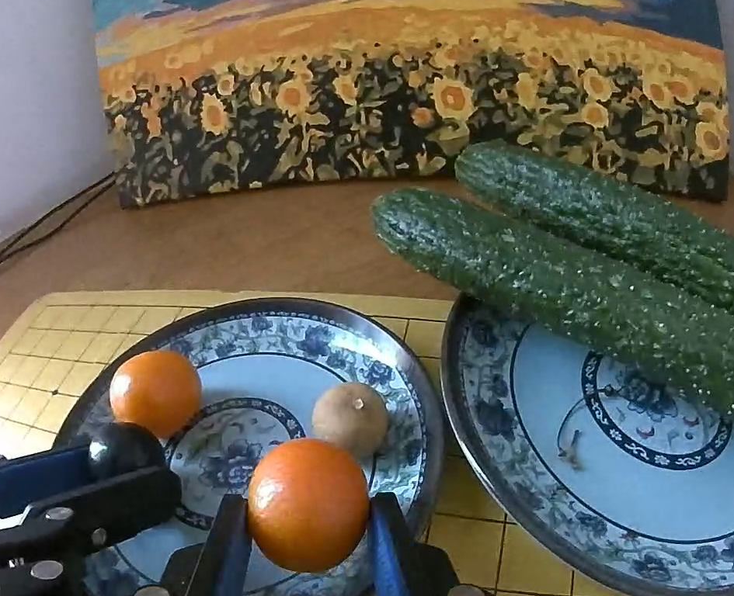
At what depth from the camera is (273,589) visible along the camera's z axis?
4.56 inches

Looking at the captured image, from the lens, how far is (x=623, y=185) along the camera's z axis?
0.176 m

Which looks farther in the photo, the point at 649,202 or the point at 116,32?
the point at 116,32

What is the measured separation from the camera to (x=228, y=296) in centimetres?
24.0

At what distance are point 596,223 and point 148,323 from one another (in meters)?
0.218

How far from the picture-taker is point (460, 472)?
14.8cm

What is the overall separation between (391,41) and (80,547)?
1.077ft

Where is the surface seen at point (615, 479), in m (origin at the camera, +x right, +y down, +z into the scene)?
(0.083, 0.054, 0.133)

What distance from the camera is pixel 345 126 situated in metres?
0.323

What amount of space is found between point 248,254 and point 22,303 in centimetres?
18.1

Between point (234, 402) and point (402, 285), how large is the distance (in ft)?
0.334

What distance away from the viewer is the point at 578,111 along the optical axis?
29.1 centimetres

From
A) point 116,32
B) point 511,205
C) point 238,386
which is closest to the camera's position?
point 238,386

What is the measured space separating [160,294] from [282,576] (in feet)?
0.597

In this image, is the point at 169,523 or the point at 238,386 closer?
the point at 169,523

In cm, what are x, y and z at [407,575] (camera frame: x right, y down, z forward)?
(0.8, 4.9, 7.5)

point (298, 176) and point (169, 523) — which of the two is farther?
point (298, 176)

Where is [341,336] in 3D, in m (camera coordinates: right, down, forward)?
(-0.010, 0.015, 0.190)

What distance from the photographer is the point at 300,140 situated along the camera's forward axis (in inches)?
13.01

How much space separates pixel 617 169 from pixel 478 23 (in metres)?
0.136

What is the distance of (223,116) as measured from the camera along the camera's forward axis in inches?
13.04

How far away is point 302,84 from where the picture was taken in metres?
0.316

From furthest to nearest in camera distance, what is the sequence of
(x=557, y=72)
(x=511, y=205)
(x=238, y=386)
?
(x=557, y=72) → (x=511, y=205) → (x=238, y=386)
